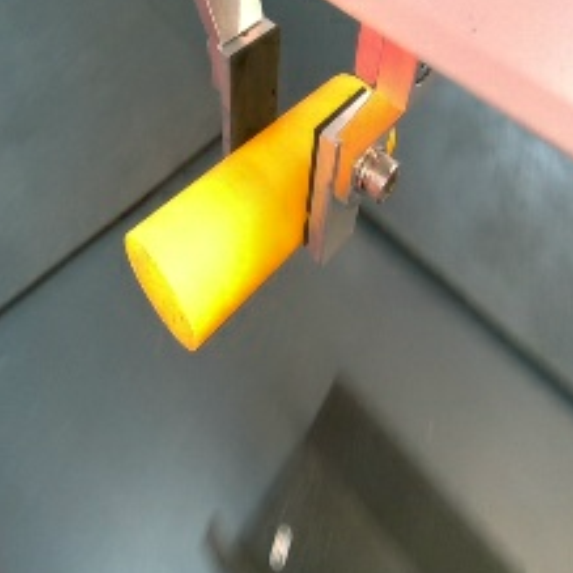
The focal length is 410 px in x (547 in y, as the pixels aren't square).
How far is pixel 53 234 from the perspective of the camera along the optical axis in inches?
12.03

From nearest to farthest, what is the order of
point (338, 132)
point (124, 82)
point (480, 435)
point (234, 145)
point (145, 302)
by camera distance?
point (338, 132) < point (234, 145) < point (480, 435) < point (145, 302) < point (124, 82)

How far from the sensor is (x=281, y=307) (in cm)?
31.5

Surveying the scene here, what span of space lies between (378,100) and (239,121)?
0.048 m

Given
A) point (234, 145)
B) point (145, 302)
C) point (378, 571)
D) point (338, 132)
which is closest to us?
point (338, 132)

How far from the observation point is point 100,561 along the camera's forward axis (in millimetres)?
231

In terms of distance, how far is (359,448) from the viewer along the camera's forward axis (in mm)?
246

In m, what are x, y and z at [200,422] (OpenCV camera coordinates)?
(-0.058, 0.068, 0.271)

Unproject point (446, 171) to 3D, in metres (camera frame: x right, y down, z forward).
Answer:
(0.123, -0.067, 0.323)

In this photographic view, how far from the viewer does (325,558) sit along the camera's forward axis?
0.235m

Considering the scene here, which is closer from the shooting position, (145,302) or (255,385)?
(255,385)

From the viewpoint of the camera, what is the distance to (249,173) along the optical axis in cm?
12.5

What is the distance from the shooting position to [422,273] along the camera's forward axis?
1.110ft

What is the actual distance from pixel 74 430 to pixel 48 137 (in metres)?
0.167

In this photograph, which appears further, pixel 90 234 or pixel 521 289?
pixel 90 234

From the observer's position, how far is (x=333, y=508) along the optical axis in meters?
0.248

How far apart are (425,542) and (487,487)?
2.48 inches

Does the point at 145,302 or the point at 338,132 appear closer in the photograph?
the point at 338,132

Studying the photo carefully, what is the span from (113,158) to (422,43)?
1.035ft

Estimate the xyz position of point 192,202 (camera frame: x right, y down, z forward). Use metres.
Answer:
(-0.028, -0.018, 0.119)

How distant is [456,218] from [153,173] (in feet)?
0.818

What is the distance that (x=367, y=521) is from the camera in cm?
24.6

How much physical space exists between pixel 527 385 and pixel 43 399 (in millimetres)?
338
